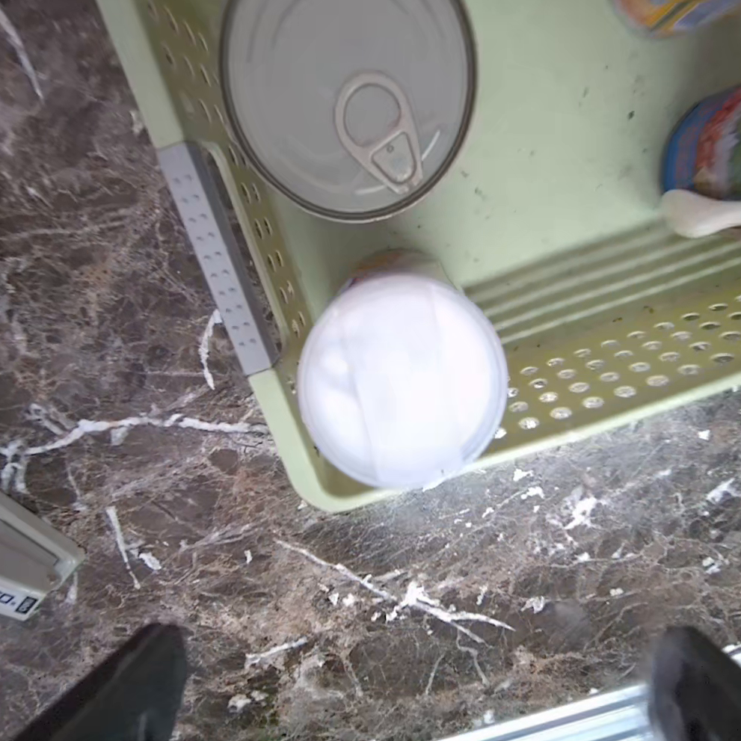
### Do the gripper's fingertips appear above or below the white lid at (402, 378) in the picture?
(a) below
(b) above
a

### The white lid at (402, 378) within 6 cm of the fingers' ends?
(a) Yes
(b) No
b

